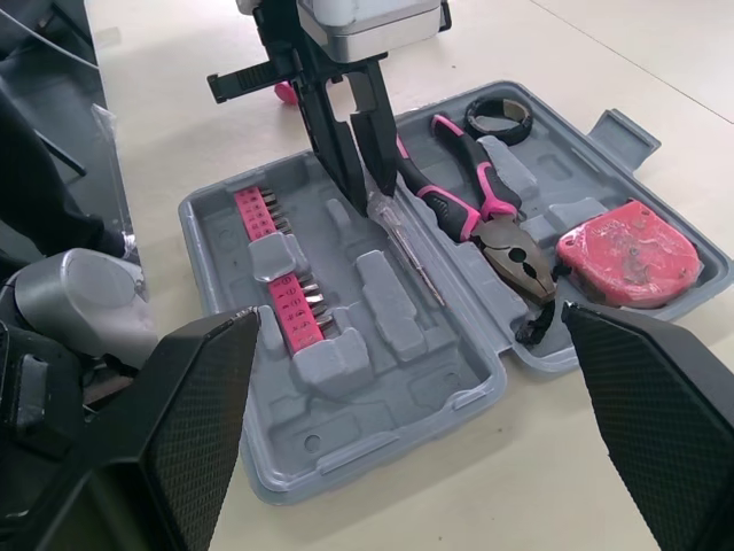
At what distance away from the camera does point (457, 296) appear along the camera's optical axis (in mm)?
228

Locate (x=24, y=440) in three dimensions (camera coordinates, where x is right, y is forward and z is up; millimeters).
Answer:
(-180, 234, -83)

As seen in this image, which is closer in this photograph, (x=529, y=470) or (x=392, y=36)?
(x=392, y=36)

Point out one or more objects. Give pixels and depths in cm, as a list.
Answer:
- black tape roll (500, 115): 32.1 cm

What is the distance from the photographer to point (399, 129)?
313 millimetres

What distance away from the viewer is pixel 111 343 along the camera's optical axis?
0.351m

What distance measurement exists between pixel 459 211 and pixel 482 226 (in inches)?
0.61

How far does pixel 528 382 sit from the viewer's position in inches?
8.71

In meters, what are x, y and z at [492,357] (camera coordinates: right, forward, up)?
(0.055, 0.207, -0.035)

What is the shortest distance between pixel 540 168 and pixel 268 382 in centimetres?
21.0

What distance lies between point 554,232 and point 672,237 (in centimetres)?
5.6

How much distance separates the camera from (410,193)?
0.902ft

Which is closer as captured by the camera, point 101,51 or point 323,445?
point 323,445

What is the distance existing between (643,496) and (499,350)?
0.448 ft

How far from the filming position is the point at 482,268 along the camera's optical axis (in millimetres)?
239

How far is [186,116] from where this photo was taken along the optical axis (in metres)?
0.380

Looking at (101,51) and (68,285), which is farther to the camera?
(101,51)

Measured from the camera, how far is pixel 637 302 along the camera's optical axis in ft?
0.700
